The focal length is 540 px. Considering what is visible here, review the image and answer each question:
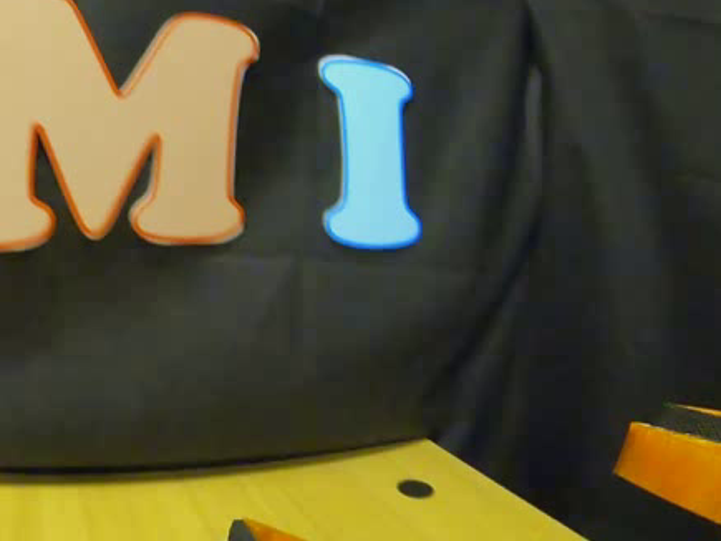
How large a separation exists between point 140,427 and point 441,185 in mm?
566

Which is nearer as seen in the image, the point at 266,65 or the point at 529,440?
the point at 266,65

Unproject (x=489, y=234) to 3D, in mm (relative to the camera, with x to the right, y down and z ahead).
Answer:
(221, -65, 866)

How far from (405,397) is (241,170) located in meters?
0.464

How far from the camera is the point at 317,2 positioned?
0.623m

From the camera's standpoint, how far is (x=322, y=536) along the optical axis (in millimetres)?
545

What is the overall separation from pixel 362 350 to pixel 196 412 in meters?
0.249

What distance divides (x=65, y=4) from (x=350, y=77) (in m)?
0.367

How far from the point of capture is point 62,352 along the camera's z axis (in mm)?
478

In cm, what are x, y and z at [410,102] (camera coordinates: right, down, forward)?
(9.2, -26.6, 74.2)

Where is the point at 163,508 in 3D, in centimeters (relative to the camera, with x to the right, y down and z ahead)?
(-20.2, 31.3, 52.3)

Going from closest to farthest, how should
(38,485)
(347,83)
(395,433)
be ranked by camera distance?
(38,485)
(347,83)
(395,433)

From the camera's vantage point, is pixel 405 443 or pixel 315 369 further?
pixel 405 443

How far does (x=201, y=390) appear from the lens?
59.1cm

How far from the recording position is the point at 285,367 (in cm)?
65.9

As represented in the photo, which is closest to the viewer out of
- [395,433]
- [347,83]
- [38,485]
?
[38,485]

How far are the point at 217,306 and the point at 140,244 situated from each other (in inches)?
4.84

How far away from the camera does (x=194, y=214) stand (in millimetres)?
548

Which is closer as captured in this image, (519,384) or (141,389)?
(141,389)

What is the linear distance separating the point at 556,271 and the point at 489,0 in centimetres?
54.1

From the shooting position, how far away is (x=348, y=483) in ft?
2.252

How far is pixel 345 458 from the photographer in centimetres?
76.0

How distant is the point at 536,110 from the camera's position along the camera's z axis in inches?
35.89
